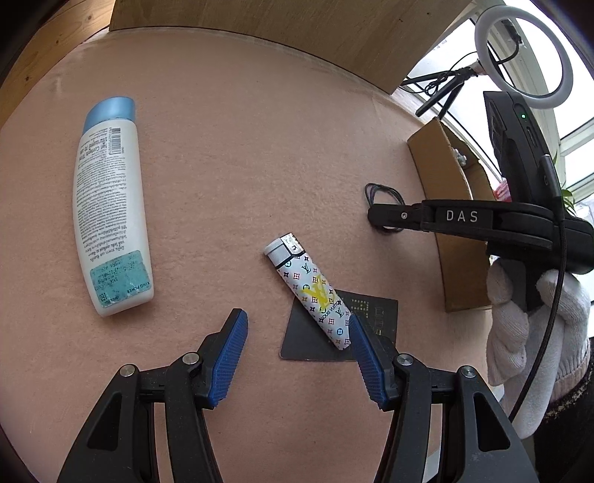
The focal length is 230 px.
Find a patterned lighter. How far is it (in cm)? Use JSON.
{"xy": [291, 260], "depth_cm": 13.6}
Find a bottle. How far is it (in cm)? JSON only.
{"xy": [108, 203], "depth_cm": 8.3}
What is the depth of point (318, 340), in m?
0.14
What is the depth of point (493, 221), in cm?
8.0
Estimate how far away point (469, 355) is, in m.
0.22
